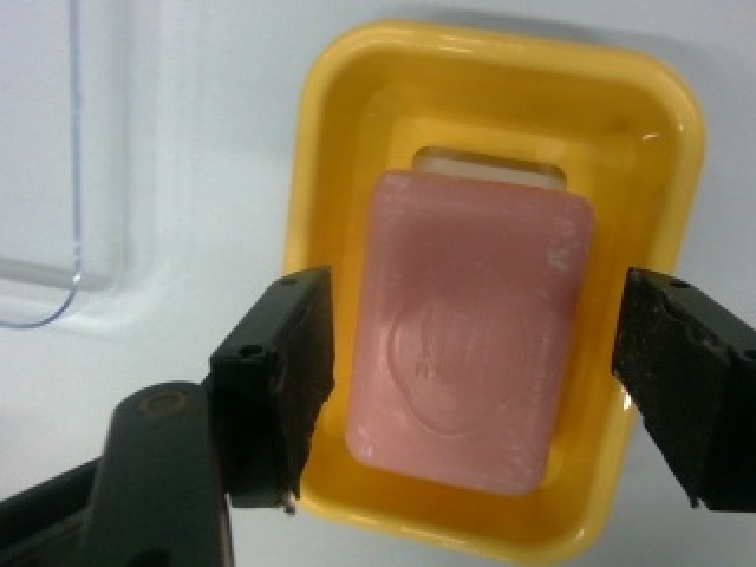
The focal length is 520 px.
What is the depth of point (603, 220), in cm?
13.7
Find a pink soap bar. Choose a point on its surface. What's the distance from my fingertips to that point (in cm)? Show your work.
Where the fingertips would meet: pixel (465, 313), depth ≈ 11.2 cm
Pink soap bar: pixel (478, 242), depth ≈ 11.1 cm
Forward = object depth - fingertip depth = 11.1 - 11.2 = -0.1 cm
Right of the fingertips ≈ 0.3 cm
Down from the fingertips ≈ -1.5 cm
Distance = √(forward² + right² + down²) = √((-0.1)² + 0.3² + (-1.5)²) = 1.5 cm
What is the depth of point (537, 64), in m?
0.112
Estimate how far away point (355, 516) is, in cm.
14.2
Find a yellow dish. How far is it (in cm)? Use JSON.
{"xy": [572, 107], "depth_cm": 12.5}
